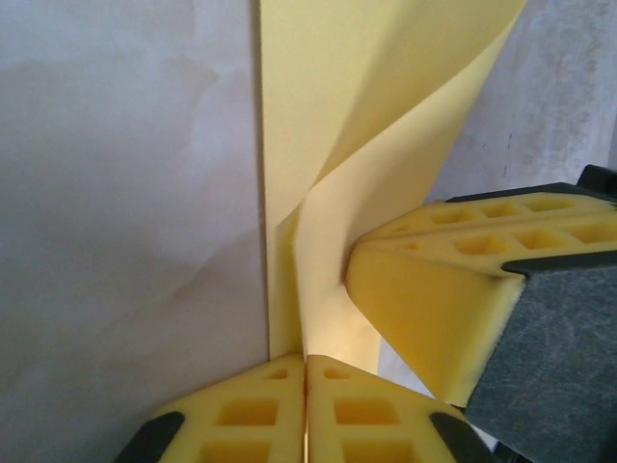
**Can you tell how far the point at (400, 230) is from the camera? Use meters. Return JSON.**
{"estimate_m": 0.102}

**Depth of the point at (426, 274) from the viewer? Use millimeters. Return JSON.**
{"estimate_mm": 80}

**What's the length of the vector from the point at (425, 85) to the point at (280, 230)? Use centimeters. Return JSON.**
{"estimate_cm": 5.8}

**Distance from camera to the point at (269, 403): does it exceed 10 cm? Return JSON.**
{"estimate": false}

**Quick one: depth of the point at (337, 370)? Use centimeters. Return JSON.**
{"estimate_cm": 8.2}

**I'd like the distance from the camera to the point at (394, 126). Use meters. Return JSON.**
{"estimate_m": 0.096}

